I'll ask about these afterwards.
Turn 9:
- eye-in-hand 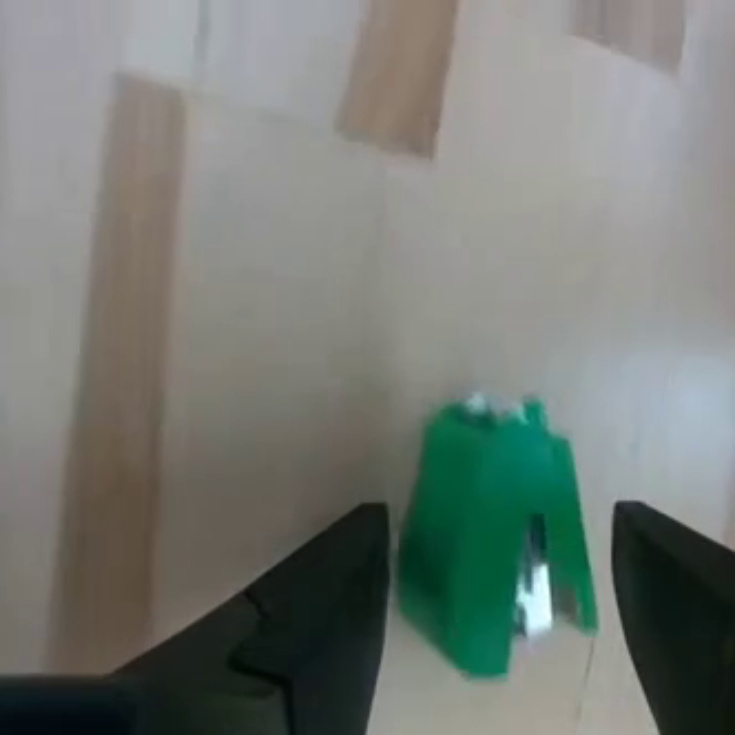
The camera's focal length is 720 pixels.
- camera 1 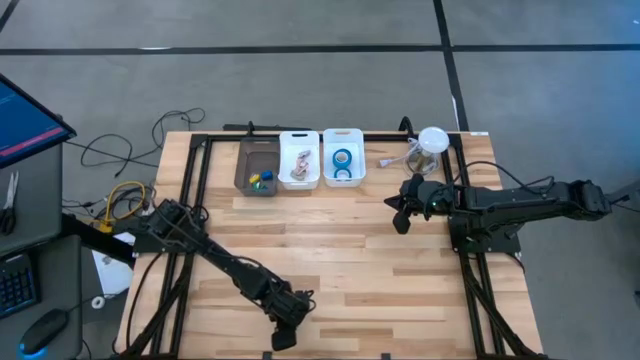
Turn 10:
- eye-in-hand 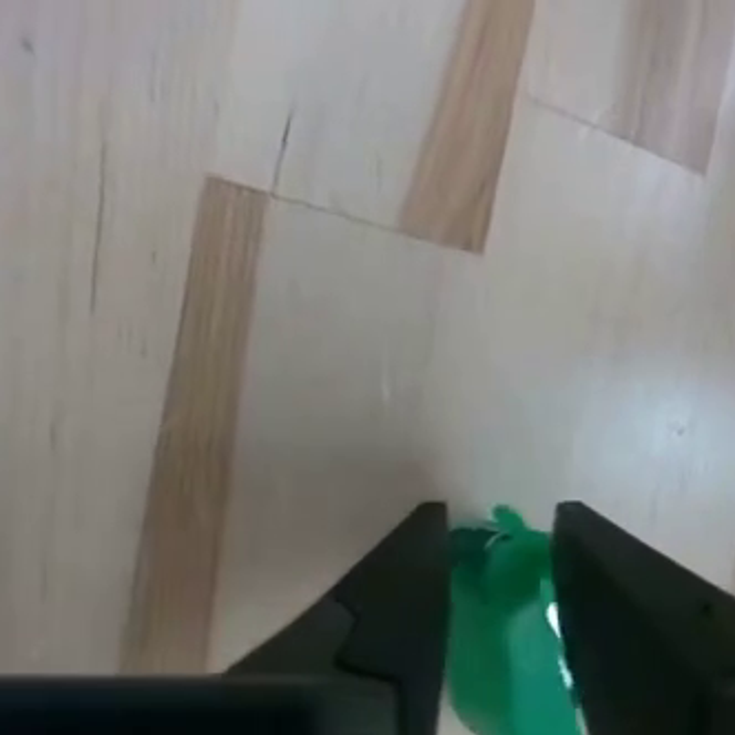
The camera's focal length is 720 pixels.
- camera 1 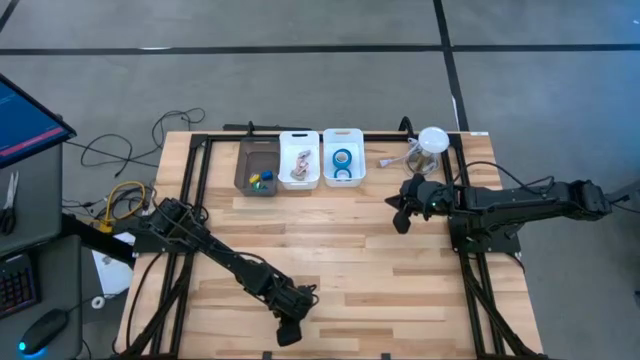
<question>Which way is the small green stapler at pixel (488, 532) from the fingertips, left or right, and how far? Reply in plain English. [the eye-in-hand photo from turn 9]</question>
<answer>Measured sideways from the fingers, the position of the small green stapler at pixel (488, 532) is 3 mm left.</answer>
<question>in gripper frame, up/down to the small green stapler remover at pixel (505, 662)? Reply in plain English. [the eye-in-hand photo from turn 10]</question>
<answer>Aligning the fingers with the small green stapler remover at pixel (505, 662), as seen in the wrist camera, takes a vertical move of 13 mm down.</answer>
